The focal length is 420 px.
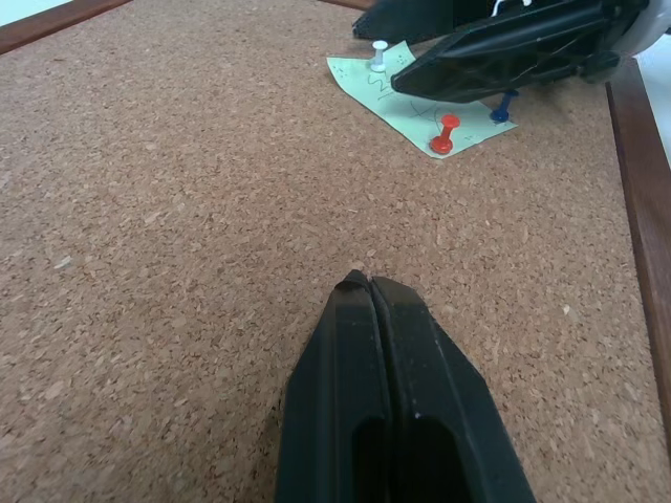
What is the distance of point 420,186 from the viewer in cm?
14.1

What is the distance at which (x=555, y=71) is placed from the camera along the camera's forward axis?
15.9 cm

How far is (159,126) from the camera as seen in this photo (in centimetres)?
14.9

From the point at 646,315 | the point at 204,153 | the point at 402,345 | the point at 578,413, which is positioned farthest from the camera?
the point at 204,153

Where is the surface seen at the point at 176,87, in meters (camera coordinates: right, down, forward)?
(-0.065, -0.070, 0.168)

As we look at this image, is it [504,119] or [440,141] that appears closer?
[440,141]

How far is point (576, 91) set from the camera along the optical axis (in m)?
0.202

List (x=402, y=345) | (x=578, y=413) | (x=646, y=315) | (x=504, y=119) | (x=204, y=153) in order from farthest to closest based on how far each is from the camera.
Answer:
(x=504, y=119), (x=204, y=153), (x=646, y=315), (x=578, y=413), (x=402, y=345)

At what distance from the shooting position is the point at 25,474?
75mm

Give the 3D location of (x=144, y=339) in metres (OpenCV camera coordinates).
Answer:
(-0.044, 0.019, 0.094)

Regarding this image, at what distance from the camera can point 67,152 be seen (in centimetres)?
13.5

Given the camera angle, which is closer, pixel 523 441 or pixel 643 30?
pixel 523 441

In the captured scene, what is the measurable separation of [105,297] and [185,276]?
19 mm

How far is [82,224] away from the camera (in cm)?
11.5

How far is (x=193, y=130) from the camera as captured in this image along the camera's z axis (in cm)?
14.9

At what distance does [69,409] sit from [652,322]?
0.466 ft

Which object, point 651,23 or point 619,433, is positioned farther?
point 651,23

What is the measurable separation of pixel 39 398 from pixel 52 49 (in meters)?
0.167

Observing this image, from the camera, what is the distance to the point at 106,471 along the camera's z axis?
7.6cm

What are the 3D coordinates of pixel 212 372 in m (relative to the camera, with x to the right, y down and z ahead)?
(-0.027, 0.025, 0.091)

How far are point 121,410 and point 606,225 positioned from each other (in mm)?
150

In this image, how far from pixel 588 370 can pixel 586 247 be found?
0.045 metres

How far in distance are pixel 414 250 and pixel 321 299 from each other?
33mm
